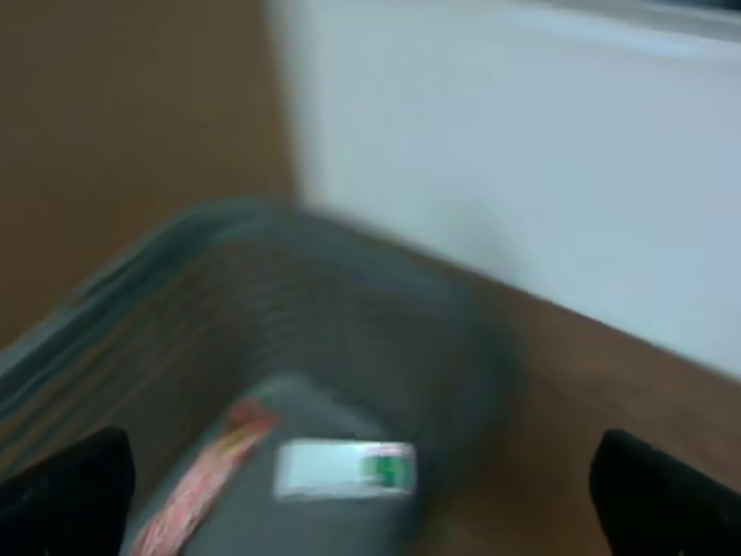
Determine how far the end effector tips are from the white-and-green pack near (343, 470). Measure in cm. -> I'd put it at 44.6 centimeters.
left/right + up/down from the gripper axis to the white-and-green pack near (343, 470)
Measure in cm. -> Move the gripper 1.6 centimeters to the left and 32.8 centimeters down.
